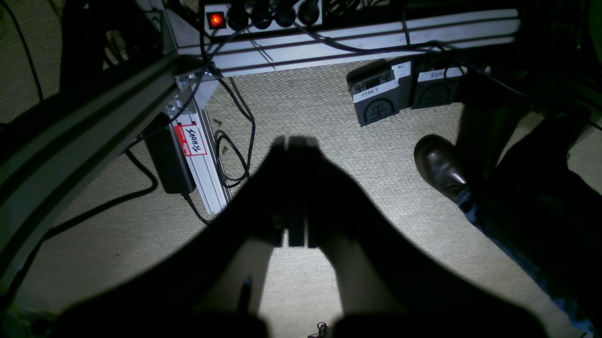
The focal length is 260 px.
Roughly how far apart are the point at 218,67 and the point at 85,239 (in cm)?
97.7

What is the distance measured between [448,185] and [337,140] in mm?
334

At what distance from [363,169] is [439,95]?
36.9 centimetres

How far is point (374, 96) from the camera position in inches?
21.87

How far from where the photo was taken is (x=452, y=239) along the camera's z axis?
1097mm

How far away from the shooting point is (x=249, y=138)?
2.565ft

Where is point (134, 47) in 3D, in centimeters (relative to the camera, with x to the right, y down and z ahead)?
(-25.8, -18.8, 39.3)

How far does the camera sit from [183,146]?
573 millimetres

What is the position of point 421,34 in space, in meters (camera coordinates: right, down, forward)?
(0.201, -0.230, 0.436)

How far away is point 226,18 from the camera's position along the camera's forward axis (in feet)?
1.35

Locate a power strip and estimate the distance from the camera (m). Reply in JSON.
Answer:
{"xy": [263, 14], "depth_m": 0.415}

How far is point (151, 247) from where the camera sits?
102.9 centimetres

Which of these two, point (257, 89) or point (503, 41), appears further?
point (257, 89)

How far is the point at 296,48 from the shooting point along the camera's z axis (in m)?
0.45

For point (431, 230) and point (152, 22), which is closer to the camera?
point (152, 22)

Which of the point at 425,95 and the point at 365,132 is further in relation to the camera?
the point at 365,132

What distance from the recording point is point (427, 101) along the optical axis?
545mm

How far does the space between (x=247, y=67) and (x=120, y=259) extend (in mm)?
1040
